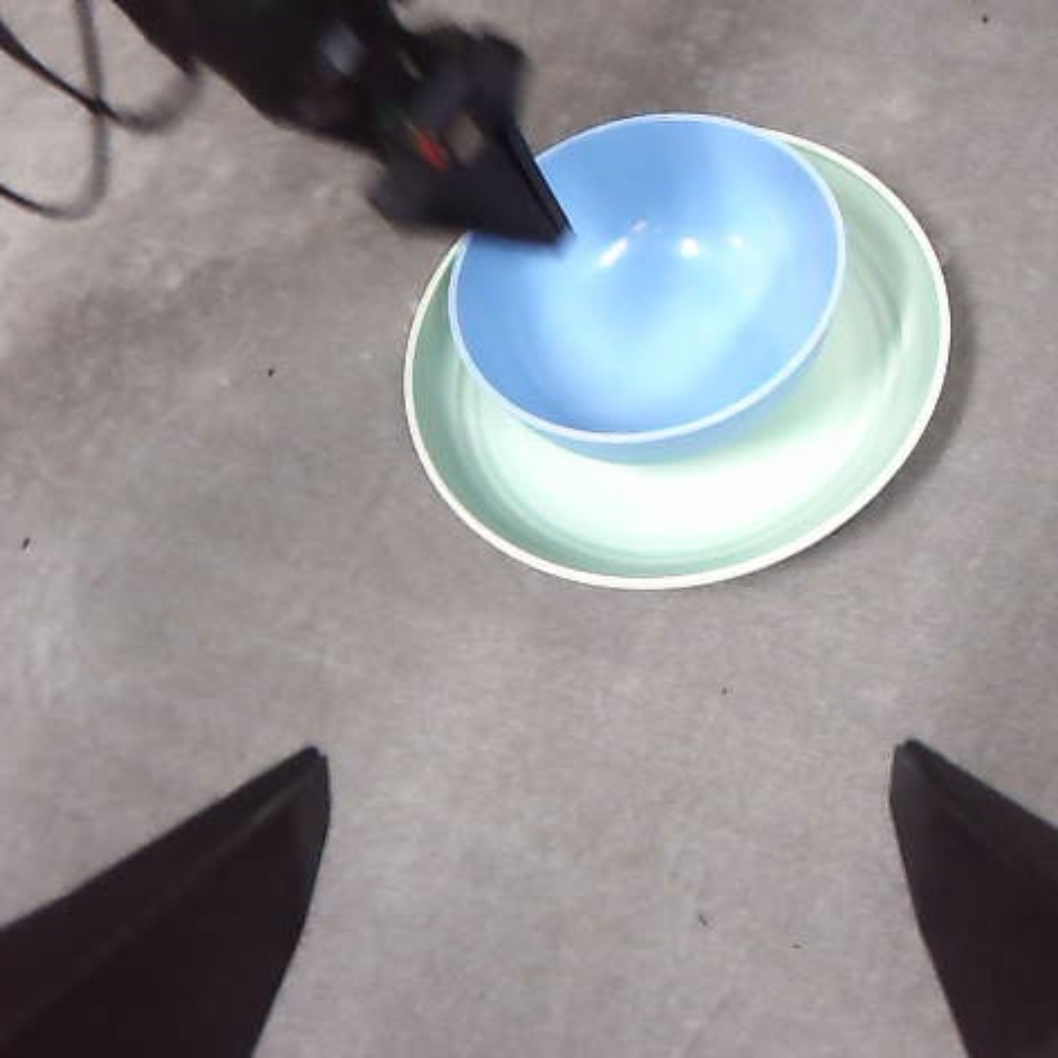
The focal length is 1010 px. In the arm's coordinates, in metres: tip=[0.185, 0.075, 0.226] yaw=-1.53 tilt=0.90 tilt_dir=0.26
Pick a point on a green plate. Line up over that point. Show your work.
Green plate: at (709, 516)
Going straight down, the gripper lands at: (784, 959)
Offset right in the picture ~ -0.014 m
Offset up in the picture ~ 0.145 m
Picture right, in the arm's axes = (cos(yaw), sin(yaw)) = (cos(-1.53), sin(-1.53)) = (0.041, -0.999)
Picture up, in the arm's axes = (-sin(yaw), cos(yaw)) = (0.999, 0.041)
Move = offset right * picture right + offset up * picture up = -0.014 * (0.041, -0.999) + 0.145 * (0.999, 0.041) = (0.144, 0.020) m
Goal = tip + move = (0.185, 0.075) + (0.144, 0.020) = (0.329, 0.095) m
Distance to move = sqrt(0.144**2 + 0.020**2) = 0.145 m
Lined up before moving (within 0.02 m)? 0.145 >= 0.02, so no
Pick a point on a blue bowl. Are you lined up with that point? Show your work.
Blue bowl: at (633, 335)
Going straight down, the gripper lands at: (784, 959)
Offset right in the picture ~ -0.041 m
Offset up in the picture ~ 0.228 m
Picture right, in the arm's axes = (cos(yaw), sin(yaw)) = (cos(-1.53), sin(-1.53)) = (0.041, -0.999)
Picture up, in the arm's axes = (-sin(yaw), cos(yaw)) = (0.999, 0.041)
Move = offset right * picture right + offset up * picture up = -0.041 * (0.041, -0.999) + 0.228 * (0.999, 0.041) = (0.226, 0.050) m
Goal = tip + move = (0.185, 0.075) + (0.226, 0.050) = (0.411, 0.125) m
Distance to move = sqrt(0.226**2 + 0.050**2) = 0.231 m
Lined up (within 0.02 m)? 0.231 >= 0.02, so no
